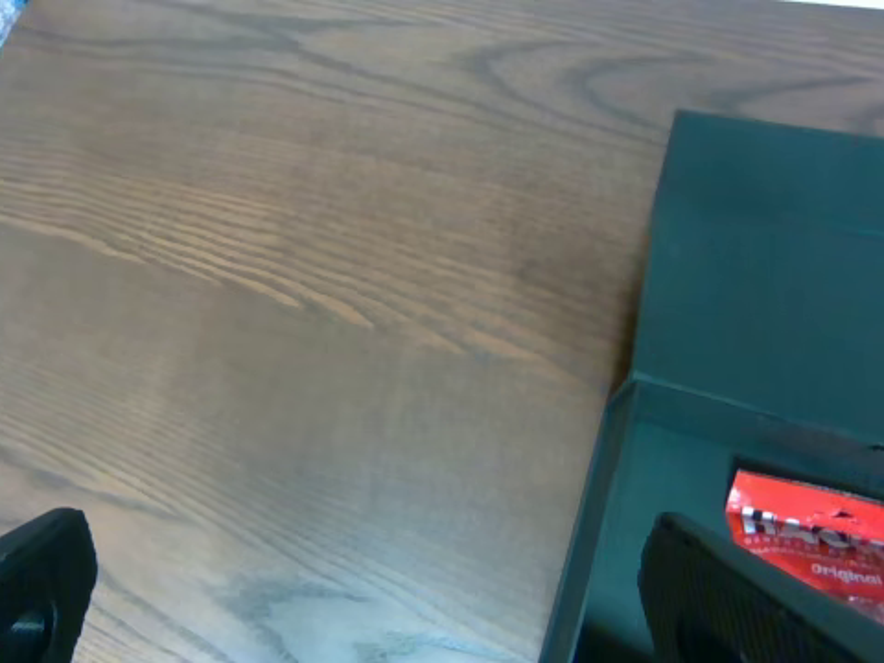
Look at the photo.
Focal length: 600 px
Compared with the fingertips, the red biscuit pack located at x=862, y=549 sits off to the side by 28 cm right.
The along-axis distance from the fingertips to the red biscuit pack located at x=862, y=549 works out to 17 cm.
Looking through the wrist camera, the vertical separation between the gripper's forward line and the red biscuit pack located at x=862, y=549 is 18 cm down.
